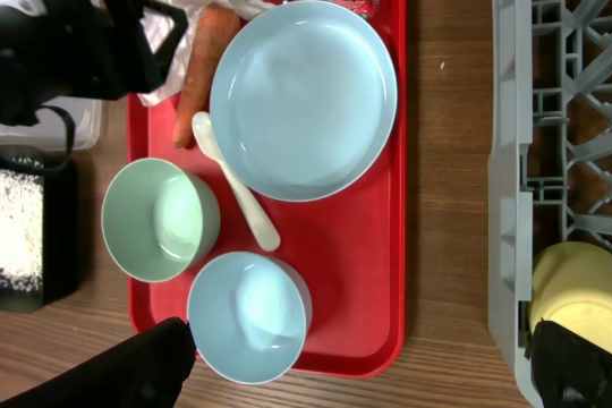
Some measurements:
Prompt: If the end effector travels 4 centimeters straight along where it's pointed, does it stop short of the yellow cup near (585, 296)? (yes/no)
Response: yes

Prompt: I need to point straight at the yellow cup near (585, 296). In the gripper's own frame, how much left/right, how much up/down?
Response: right by 12.6 centimeters and down by 6.1 centimeters

